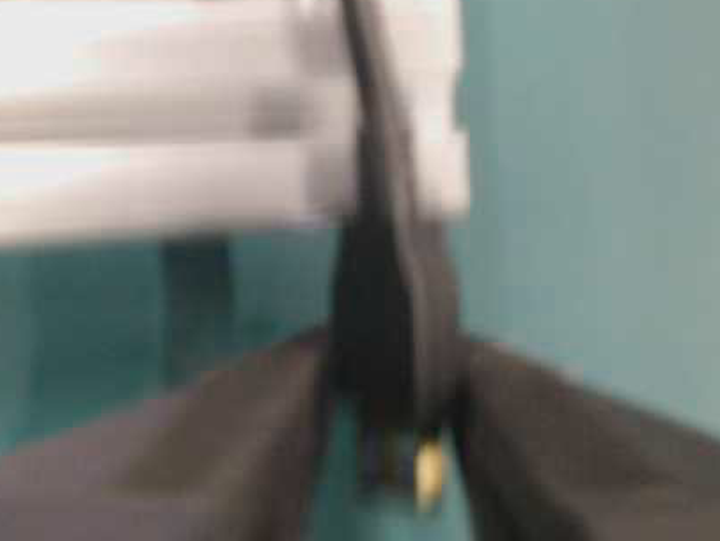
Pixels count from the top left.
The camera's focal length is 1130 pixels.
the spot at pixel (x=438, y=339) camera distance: 139 millimeters
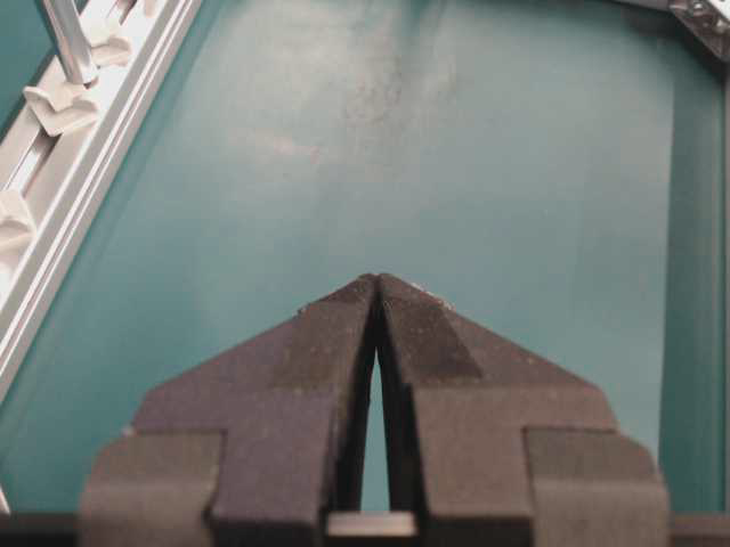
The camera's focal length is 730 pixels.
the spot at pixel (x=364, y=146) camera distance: 294 millimeters
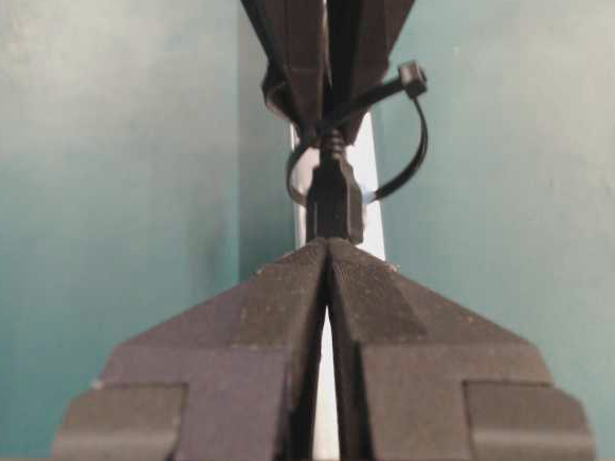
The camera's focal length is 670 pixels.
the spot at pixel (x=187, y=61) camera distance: 294 millimeters
